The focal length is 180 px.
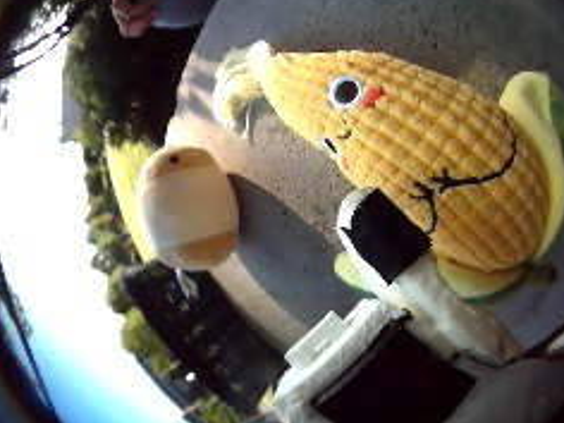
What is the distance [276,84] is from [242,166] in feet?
0.350

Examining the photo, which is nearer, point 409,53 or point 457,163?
point 457,163

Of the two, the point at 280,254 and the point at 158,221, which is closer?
the point at 158,221

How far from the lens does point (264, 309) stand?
25.7cm

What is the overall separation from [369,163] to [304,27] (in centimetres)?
12.2

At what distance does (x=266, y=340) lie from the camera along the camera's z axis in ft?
1.036

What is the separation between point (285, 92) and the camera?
73mm

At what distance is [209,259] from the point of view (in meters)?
0.155

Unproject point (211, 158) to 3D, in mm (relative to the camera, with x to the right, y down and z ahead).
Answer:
(-67, -48, 162)

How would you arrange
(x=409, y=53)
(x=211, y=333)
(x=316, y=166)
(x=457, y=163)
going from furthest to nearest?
(x=211, y=333)
(x=316, y=166)
(x=409, y=53)
(x=457, y=163)

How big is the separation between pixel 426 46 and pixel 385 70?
66 millimetres

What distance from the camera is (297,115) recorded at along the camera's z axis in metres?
0.077

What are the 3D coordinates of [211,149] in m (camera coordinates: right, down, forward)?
(-0.084, -0.071, 0.200)

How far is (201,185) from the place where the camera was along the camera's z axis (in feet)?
0.465

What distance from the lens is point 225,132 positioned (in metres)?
0.176

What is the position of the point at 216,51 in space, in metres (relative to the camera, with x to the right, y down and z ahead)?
(-0.078, -0.171, 0.148)

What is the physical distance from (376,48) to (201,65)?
0.199 meters

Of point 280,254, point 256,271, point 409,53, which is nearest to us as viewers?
point 409,53

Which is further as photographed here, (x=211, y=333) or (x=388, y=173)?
(x=211, y=333)

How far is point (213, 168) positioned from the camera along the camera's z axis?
158mm

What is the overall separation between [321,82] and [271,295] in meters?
0.235

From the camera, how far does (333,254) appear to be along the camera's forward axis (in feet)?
0.484

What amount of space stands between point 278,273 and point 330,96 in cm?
18.4
